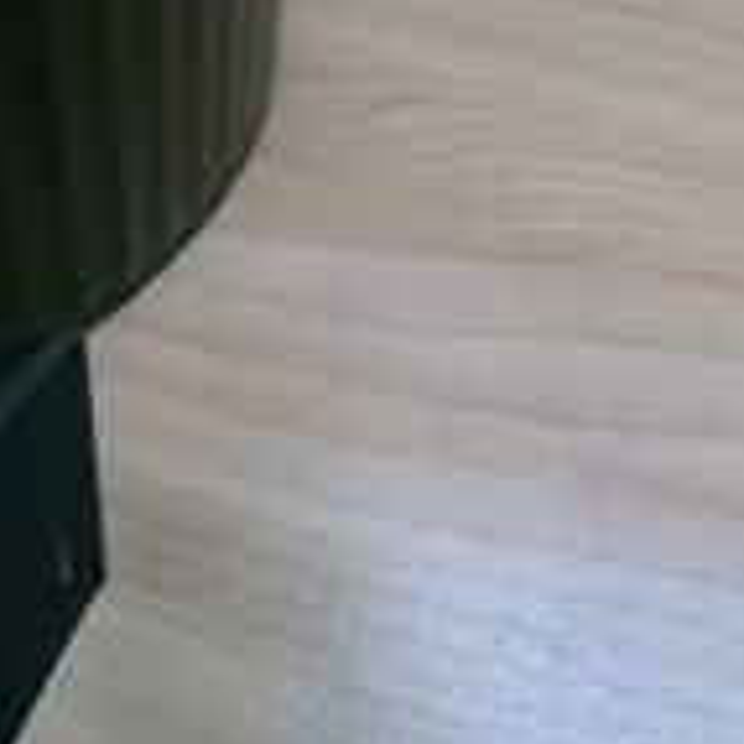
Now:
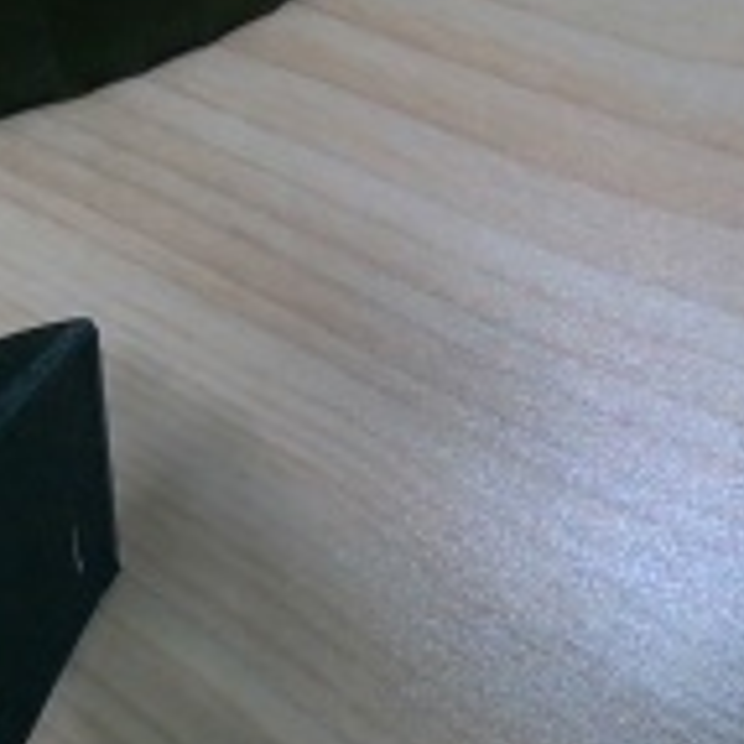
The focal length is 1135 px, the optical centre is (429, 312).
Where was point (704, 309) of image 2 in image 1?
[454, 536]
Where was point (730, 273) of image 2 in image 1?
[471, 504]
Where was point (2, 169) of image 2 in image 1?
out of view
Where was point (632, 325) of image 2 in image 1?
[399, 556]
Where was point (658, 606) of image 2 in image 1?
out of view
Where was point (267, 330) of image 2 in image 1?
[108, 600]
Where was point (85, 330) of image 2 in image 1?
on the gripper
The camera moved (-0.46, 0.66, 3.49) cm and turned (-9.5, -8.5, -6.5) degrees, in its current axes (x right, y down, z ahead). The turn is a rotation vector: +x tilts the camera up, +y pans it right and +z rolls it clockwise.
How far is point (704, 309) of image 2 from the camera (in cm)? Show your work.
In image 1: (454, 536)
Lens distortion: small
Corrected for the turn = (454, 536) rotated by (9.5, 8.5, 6.5) degrees = (607, 358)
Disparity in x = 607 - 704 = -97 px
Pixels from centre = 607 - 429 = 178 px
Depth = (focal length * move right - pixels from centre * move ahead) / disparity = (1135 * (-0.46) - 178 * 3.49) / (-97) = (-522.1 - 621.22) / (-97) = -1143.32 / (-97) = 11.8 cm
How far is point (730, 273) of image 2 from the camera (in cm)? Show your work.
In image 1: (471, 504)
Lens distortion: small
Corrected for the turn = (471, 504) rotated by (9.5, 8.5, 6.5) degrees = (628, 329)
Disparity in x = 628 - 730 = -102 px
Pixels from centre = 628 - 429 = 199 px
Depth = (focal length * move right - pixels from centre * move ahead) / disparity = (1135 * (-0.46) - 199 * 3.49) / (-102) = (-522.1 - 694.51) / (-102) = -1216.61 / (-102) = 11.9 cm
